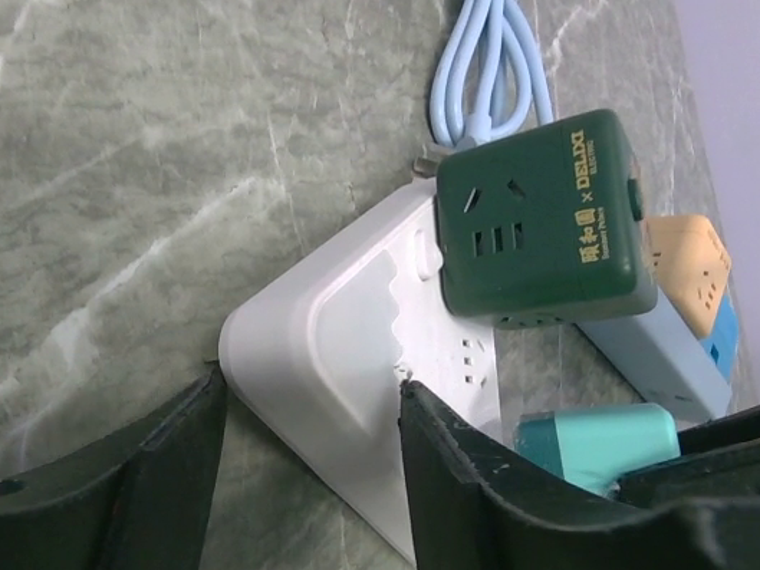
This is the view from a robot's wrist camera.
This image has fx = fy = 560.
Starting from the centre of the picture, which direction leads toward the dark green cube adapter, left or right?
Right
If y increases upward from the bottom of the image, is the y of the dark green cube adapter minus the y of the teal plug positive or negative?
Positive
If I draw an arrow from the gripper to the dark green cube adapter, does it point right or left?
Right
